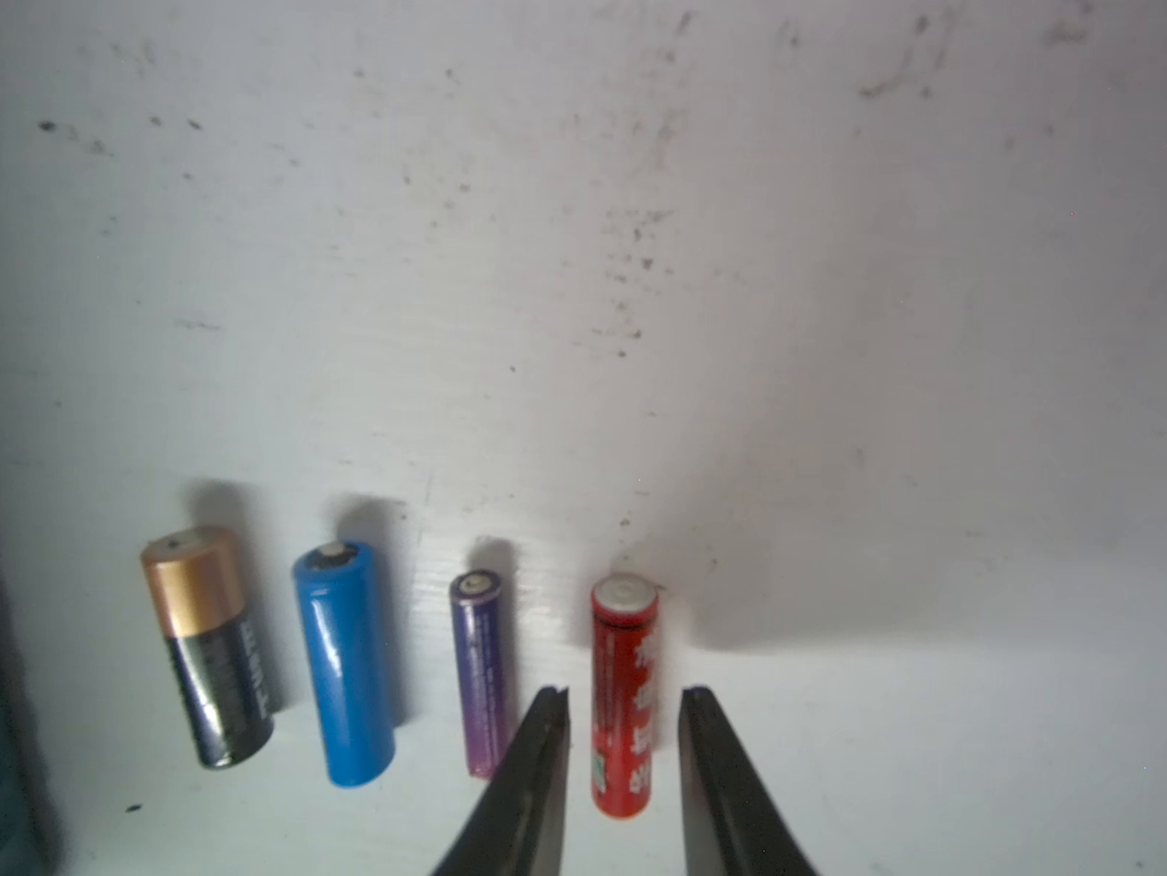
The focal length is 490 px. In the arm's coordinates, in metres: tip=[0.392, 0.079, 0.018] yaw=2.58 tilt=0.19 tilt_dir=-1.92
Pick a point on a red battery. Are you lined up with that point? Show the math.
Red battery: pixel (622, 645)
Going straight down, the gripper lands at: (614, 710)
Offset right in the image ≈ 0.001 m
Offset up in the image ≈ 0.015 m
Image right, in the arm's axes = (cos(yaw), sin(yaw)) = (cos(2.58), sin(2.58)) = (-0.846, 0.533)
Image up, in the arm's axes = (-sin(yaw), cos(yaw)) = (-0.533, -0.846)
Move = offset right × image right + offset up × image up = 0.001 × (-0.846, 0.533) + 0.015 × (-0.533, -0.846) = (-0.009, -0.012) m
Target = tip + move = (0.392, 0.079) + (-0.009, -0.012) = (0.383, 0.067) m
Length of the move = √((-0.009)² + (-0.012)²) = 0.015 m
Lined up (within 0.02 m)? 0.015 < 0.02, so yes
